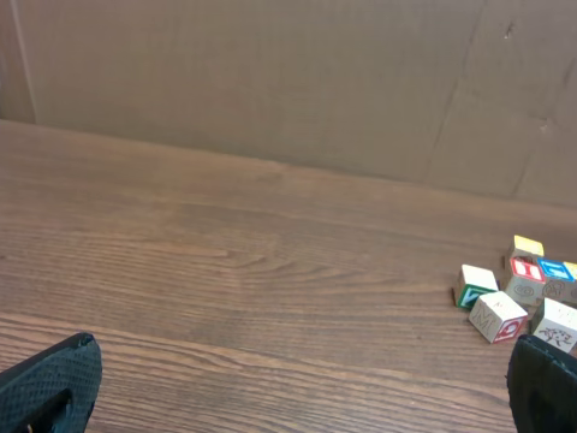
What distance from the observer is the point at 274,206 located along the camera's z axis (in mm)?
501

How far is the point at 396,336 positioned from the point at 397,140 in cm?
34.4

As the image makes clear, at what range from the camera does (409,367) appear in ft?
1.00

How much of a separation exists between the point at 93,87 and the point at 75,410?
0.63m

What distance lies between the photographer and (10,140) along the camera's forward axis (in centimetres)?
58.2

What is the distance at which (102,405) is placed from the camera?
0.25 metres

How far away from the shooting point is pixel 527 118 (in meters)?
0.55

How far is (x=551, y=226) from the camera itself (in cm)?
54.2

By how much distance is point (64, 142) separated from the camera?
1.952 ft

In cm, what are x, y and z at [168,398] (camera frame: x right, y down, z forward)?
(-7.9, 12.1, 26.0)

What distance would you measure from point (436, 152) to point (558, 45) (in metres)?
0.20

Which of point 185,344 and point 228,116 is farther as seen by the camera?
point 228,116

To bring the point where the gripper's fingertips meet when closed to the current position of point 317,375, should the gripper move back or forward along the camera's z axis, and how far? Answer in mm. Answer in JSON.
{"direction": "forward", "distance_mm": 193}

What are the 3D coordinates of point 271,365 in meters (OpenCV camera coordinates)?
(-0.013, 0.111, 0.292)

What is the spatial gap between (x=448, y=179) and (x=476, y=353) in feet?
1.13

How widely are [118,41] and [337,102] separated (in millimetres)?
330

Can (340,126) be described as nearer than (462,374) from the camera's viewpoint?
No

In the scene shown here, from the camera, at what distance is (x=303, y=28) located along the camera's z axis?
528mm

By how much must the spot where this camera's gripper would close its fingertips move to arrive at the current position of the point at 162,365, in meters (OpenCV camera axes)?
(-0.091, 0.073, 0.186)

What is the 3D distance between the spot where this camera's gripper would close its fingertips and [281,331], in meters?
0.23

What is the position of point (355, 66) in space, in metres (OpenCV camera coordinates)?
(0.093, -0.209, 0.543)

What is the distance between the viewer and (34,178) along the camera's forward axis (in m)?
0.49

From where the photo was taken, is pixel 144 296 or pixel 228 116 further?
pixel 228 116

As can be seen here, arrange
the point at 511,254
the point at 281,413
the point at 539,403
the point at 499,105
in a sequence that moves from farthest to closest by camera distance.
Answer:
the point at 499,105, the point at 511,254, the point at 281,413, the point at 539,403

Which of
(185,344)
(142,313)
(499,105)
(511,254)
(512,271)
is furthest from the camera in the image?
(499,105)

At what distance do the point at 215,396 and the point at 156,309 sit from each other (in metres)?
0.10

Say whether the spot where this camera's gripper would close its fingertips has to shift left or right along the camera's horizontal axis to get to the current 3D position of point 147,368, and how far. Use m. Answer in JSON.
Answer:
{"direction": "left", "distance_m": 0.102}
